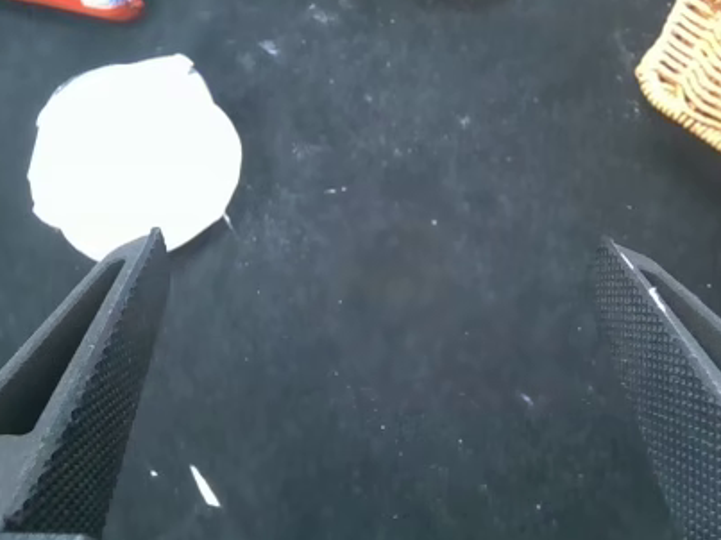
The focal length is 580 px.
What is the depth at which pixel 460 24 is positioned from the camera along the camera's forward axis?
1.059 ft

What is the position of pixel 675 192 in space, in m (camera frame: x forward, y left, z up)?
(0.264, -0.140, 0.034)

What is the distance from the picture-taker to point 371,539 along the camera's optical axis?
0.737 ft

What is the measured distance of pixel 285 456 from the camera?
242 millimetres

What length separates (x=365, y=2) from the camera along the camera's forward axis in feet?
1.12

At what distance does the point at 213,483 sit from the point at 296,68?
8.72 inches

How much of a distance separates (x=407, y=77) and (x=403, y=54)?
0.054 feet

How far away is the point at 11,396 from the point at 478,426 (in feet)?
0.62

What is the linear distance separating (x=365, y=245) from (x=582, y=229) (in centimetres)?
9.7

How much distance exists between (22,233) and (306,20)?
20.0 cm

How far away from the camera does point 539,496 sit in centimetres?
22.3

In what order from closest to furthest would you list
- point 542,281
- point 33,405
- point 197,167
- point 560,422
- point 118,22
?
point 33,405 → point 560,422 → point 542,281 → point 197,167 → point 118,22

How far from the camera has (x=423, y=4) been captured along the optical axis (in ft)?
1.09

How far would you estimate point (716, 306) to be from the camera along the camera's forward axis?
0.24 metres

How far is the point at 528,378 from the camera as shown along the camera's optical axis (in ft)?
0.79

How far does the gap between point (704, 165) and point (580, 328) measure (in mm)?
97

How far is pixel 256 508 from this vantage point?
0.771 feet

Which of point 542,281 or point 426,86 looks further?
point 426,86

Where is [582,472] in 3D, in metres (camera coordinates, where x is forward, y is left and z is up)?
(0.224, -0.085, -0.078)

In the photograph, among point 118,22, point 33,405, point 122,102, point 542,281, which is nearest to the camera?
point 33,405

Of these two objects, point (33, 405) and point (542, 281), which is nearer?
point (33, 405)

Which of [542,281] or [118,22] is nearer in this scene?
[542,281]

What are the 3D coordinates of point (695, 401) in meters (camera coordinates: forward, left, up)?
(0.089, -0.051, -0.020)
